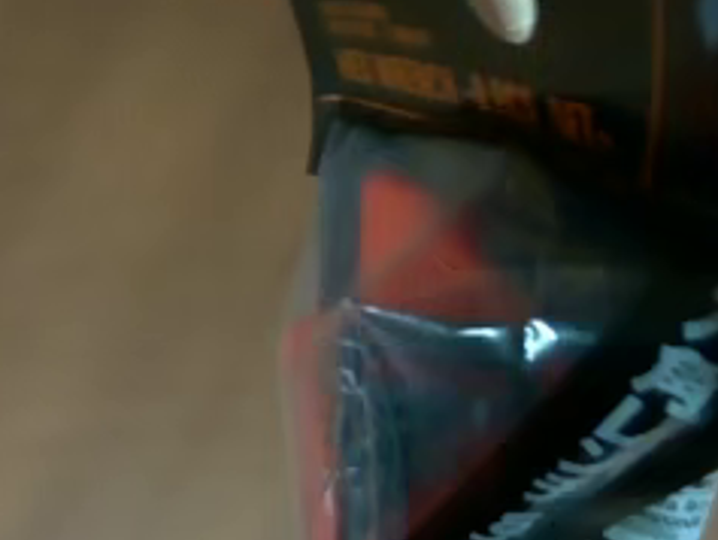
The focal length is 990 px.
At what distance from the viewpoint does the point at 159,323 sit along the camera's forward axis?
1.150 ft

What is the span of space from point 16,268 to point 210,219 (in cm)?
8.1

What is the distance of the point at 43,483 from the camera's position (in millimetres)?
352

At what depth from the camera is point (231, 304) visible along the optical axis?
0.34m

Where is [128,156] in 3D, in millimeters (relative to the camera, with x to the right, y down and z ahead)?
(-86, -43, 367)

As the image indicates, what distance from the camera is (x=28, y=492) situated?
353mm

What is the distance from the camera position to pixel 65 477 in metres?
0.35

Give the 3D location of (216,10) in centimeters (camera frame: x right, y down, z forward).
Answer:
(-5.4, -9.7, 36.8)

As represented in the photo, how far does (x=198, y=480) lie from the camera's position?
0.34 metres

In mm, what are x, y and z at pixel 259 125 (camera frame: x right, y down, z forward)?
(-36, -52, 354)

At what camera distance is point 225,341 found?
1.122 feet

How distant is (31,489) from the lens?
35.3 cm

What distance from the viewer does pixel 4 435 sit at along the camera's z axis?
14.17 inches

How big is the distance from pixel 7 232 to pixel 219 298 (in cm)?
9.4
